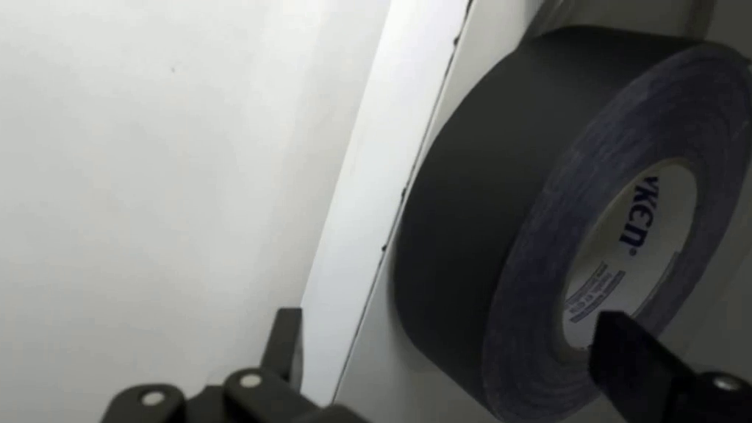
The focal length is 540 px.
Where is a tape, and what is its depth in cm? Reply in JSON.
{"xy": [572, 201], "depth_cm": 16.3}
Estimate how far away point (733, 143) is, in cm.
20.5
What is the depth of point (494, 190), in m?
0.166
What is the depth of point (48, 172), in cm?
17.8
